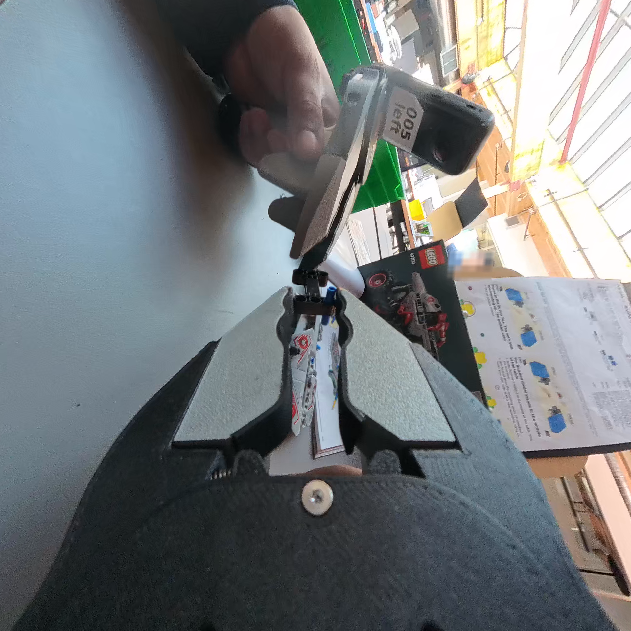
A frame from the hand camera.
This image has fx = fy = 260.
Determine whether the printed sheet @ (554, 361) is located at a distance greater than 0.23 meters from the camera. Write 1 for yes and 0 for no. 1
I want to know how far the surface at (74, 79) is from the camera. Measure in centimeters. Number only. 12.9
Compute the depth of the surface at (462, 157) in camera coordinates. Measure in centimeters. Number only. 20.5
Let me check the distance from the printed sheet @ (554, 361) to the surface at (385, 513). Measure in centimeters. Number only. 54.5
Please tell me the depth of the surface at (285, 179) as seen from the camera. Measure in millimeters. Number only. 167
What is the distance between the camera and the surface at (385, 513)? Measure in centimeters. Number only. 4.8
